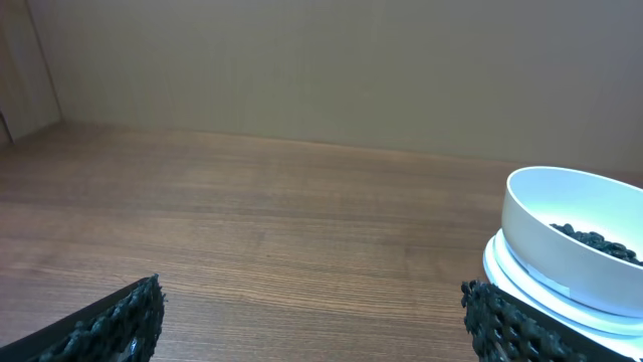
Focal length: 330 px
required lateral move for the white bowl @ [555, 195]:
Right.
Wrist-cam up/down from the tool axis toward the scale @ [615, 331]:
Down.
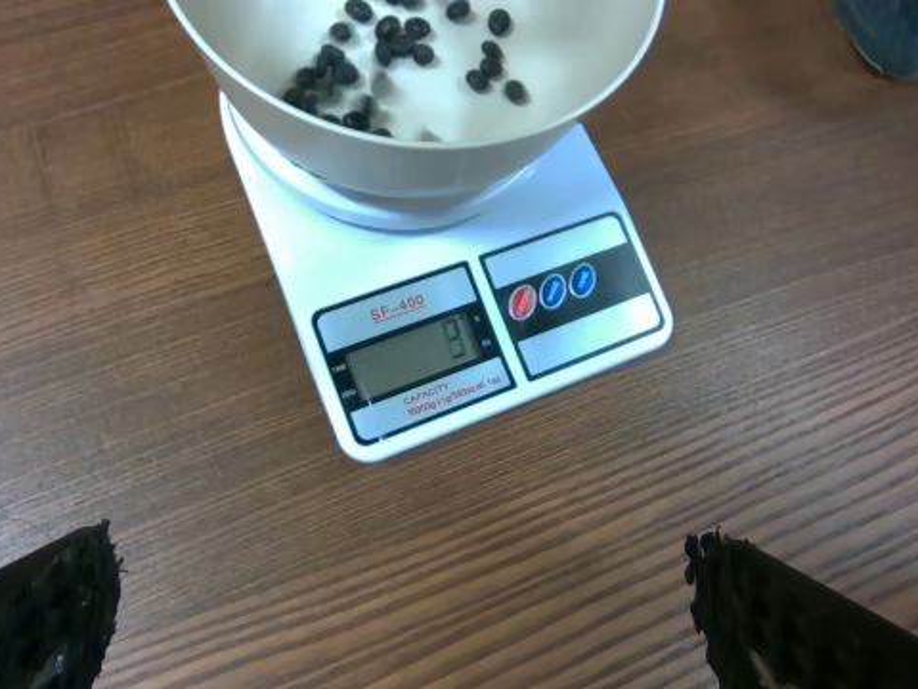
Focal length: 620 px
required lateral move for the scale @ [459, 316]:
Right.
